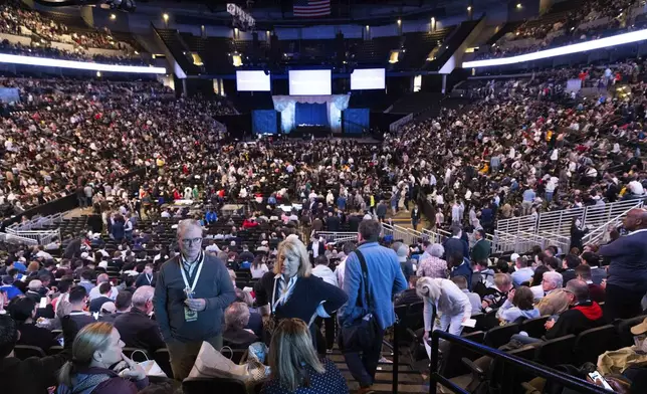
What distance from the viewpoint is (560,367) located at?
283 centimetres

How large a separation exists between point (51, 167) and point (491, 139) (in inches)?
802

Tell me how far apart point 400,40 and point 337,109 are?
8.55 metres

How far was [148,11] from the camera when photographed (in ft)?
122

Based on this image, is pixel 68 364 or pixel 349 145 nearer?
pixel 68 364

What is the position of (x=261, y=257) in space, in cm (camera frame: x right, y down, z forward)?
(-123, 121, 815)

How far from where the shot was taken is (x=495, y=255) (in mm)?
9680

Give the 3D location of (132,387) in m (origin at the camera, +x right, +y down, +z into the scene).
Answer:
(-1.06, 1.06, 2.28)

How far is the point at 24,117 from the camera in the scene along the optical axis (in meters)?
20.8

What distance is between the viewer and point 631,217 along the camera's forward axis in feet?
12.9

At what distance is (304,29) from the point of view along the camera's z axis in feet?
132

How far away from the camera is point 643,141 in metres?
14.1

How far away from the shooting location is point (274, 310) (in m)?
3.07

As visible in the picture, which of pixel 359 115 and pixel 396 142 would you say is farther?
pixel 359 115

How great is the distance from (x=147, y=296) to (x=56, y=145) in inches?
770

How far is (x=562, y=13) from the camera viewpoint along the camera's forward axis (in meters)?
31.1

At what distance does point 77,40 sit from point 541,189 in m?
35.1

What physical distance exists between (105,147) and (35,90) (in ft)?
23.4

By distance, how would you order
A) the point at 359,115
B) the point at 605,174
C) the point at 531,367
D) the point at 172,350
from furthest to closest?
the point at 359,115, the point at 605,174, the point at 172,350, the point at 531,367

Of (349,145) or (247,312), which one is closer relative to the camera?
(247,312)

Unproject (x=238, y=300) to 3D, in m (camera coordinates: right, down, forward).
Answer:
(-0.99, 1.20, 4.78)

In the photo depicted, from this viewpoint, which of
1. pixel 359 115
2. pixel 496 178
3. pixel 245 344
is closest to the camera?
pixel 245 344

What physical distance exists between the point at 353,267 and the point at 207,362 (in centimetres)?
137
